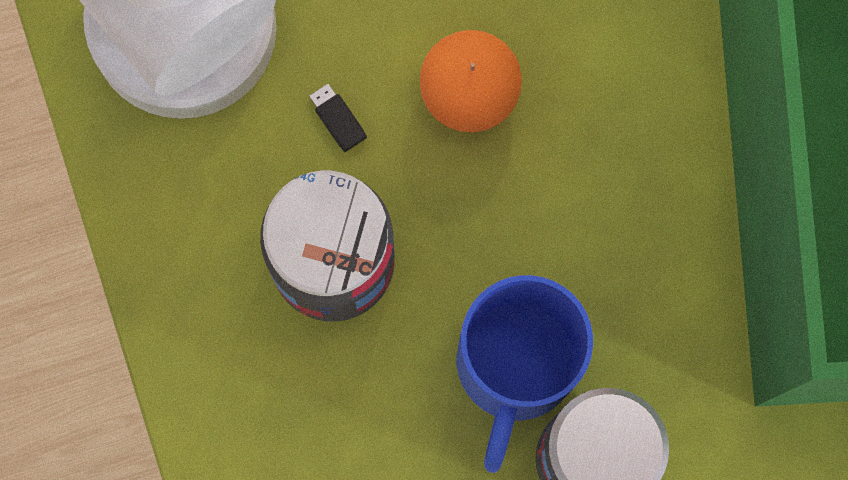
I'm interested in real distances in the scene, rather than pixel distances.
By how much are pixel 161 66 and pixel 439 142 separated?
203 millimetres

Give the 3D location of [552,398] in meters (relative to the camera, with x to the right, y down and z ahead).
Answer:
(0.072, 0.089, 1.062)

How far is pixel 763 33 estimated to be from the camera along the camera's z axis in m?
1.07

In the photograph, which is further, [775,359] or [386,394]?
[386,394]

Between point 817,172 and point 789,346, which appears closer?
point 789,346

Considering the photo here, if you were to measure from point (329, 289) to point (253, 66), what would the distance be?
176mm

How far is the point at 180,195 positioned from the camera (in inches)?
46.59

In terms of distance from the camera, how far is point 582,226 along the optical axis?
118.2 cm

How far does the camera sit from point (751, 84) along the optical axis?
3.663 feet

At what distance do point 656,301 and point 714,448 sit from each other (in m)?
0.10

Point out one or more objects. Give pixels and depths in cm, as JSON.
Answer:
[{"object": "plug", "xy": [338, 118], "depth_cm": 118.5}]

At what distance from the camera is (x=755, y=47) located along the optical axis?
1098 mm

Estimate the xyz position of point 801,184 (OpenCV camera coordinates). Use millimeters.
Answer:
(202, -30, 1014)

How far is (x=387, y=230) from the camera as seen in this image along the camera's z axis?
3.513ft

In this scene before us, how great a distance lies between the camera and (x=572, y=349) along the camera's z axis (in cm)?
116.1

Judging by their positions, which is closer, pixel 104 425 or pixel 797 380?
pixel 797 380

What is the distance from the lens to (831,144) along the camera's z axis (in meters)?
1.19

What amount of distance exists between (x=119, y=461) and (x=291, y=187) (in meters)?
0.78
